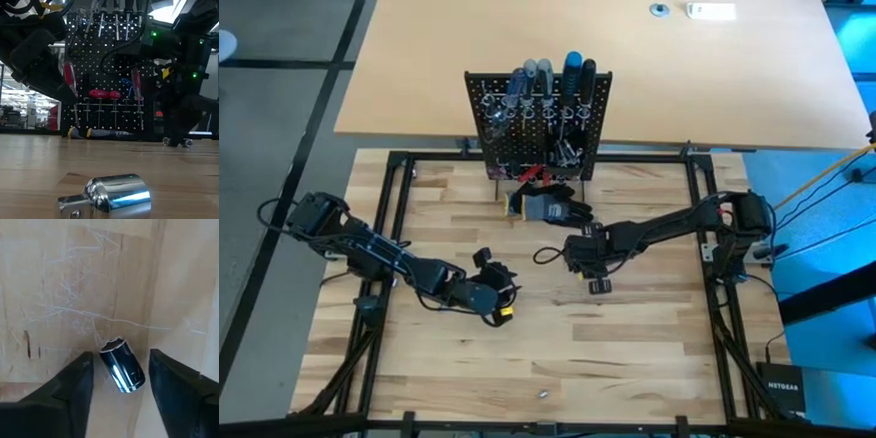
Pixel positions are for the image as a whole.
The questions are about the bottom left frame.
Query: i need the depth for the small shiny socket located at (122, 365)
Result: 100 mm
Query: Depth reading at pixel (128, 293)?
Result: 110 mm
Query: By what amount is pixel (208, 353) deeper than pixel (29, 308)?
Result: 30 mm
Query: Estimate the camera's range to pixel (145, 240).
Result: 108 mm
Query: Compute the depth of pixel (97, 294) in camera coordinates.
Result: 106 mm
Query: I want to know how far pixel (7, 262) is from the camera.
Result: 93 mm
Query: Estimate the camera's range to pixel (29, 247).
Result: 95 mm
